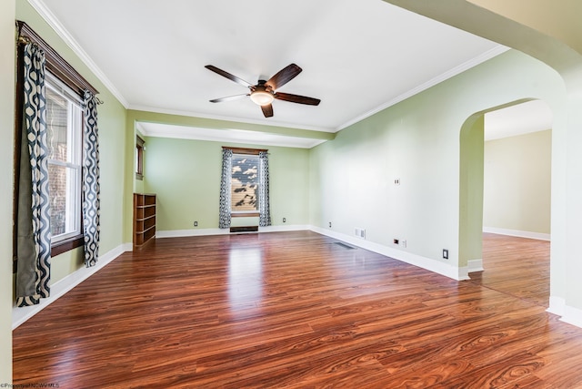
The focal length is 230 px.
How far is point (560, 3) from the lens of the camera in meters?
1.62

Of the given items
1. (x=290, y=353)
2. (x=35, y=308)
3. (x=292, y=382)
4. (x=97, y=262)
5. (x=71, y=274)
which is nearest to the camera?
(x=292, y=382)

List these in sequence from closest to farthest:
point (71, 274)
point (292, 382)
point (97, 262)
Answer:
point (292, 382) → point (71, 274) → point (97, 262)

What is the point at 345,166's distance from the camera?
5301 millimetres

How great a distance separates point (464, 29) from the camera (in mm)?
1544

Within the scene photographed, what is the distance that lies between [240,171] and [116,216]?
318 centimetres

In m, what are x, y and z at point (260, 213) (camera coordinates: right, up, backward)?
(-0.86, -0.54, -6.56)

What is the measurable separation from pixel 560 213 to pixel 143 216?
5960 mm

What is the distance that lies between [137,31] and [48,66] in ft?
2.88

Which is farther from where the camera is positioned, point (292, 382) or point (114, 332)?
point (114, 332)

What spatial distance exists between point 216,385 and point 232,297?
3.75 feet

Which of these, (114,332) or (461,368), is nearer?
(461,368)

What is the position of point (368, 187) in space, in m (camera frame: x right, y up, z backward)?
(1.52, 0.14, -4.54)

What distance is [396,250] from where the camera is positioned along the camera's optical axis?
388 cm

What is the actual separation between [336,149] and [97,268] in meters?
4.97

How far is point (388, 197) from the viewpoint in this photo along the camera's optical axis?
13.3ft

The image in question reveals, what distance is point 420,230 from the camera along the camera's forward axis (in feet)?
11.3

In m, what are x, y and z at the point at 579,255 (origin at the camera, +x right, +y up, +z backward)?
(2.39, -0.50, -1.92)

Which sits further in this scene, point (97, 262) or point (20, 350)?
point (97, 262)

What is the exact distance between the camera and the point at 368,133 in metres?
4.51

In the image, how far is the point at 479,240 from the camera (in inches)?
131

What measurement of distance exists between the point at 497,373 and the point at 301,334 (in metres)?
1.21

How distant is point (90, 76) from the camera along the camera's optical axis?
2947 mm
